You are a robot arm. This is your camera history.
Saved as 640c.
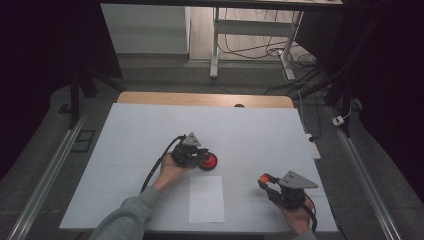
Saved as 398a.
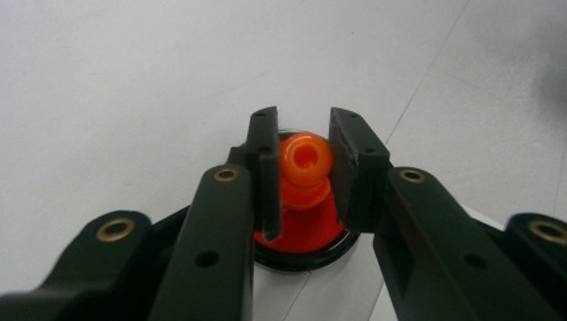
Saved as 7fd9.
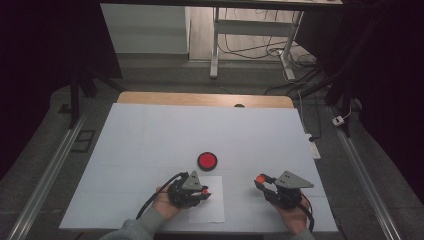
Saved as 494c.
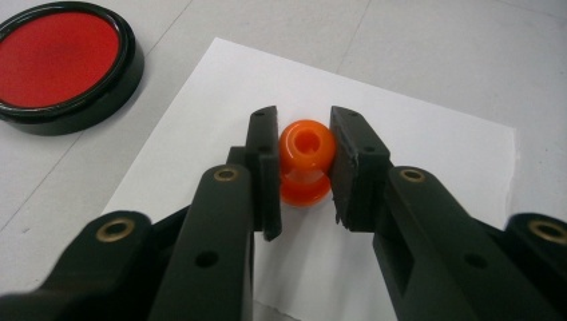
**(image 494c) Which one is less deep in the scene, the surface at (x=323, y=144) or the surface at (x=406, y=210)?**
The surface at (x=406, y=210).

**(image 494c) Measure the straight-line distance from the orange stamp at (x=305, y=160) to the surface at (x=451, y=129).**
3.1 inches.

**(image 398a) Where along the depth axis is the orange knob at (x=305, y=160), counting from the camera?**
4.0 inches.

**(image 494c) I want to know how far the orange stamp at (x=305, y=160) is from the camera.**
3.7 inches.

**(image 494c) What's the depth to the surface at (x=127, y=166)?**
4.7 inches.

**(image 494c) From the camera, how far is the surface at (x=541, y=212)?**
4.5 inches.

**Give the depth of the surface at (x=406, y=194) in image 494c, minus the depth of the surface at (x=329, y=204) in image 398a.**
-2.5 inches.

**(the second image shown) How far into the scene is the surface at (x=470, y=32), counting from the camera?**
8.8 inches.

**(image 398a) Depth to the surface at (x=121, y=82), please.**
6.6 inches.

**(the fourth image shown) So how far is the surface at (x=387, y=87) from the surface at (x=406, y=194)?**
3.4 inches.

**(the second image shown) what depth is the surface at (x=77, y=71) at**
6.7 inches.

